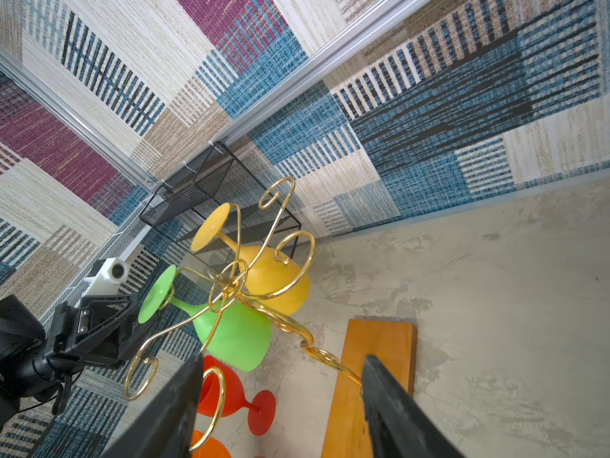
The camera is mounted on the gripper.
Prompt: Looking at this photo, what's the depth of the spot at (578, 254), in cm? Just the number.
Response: 39.5

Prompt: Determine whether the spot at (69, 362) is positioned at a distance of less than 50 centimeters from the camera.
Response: Yes

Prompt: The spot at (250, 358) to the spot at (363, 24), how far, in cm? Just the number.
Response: 43.8

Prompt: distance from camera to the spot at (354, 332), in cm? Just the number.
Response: 49.5

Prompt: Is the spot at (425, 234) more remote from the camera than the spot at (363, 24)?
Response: Yes

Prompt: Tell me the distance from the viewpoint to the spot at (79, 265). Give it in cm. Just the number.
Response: 62.9

